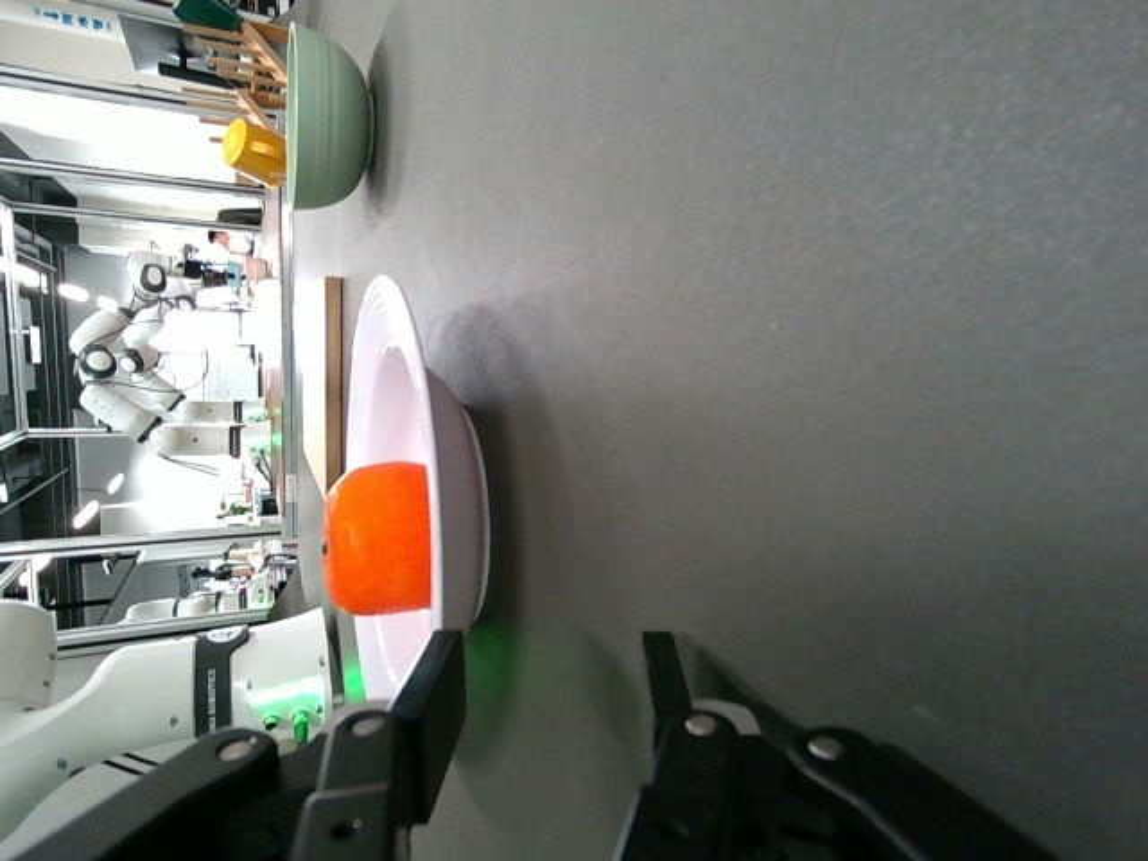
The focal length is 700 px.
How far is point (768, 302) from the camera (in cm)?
13.3
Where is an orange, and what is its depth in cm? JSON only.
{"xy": [377, 564], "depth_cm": 26.8}
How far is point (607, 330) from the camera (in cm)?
19.1
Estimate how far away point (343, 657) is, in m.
0.77
